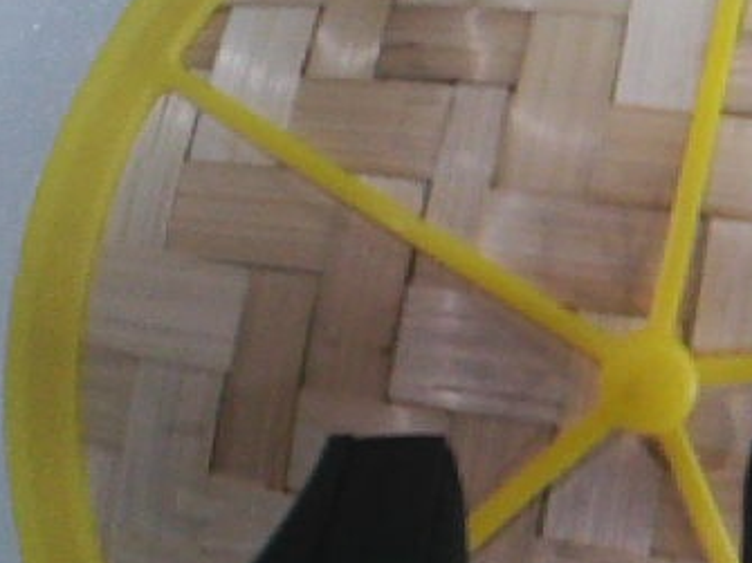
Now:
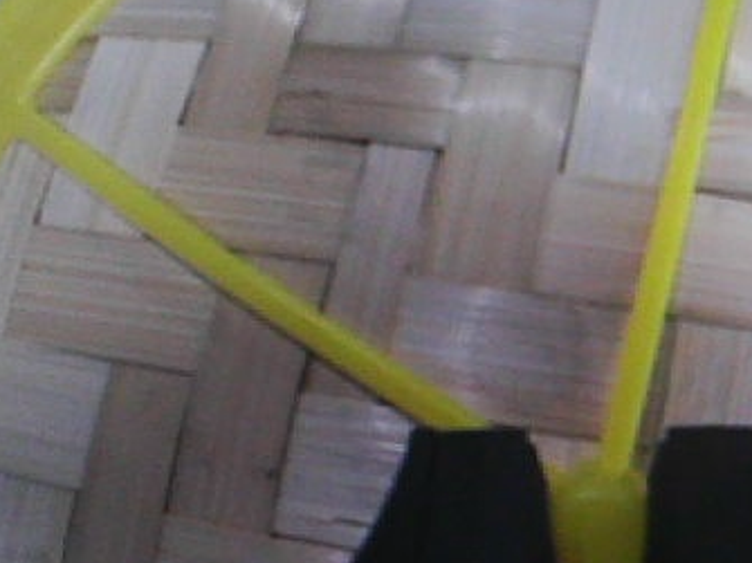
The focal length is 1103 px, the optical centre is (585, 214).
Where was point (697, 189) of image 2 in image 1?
moved
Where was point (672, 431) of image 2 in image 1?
moved
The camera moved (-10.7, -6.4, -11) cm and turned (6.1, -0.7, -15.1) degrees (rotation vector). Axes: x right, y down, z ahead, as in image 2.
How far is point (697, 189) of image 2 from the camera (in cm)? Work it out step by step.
Match in image 1: it moved, so can't triangulate
Depth: about 14.2 cm
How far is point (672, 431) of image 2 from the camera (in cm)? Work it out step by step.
Match in image 1: it moved, so can't triangulate
Depth: about 11.6 cm
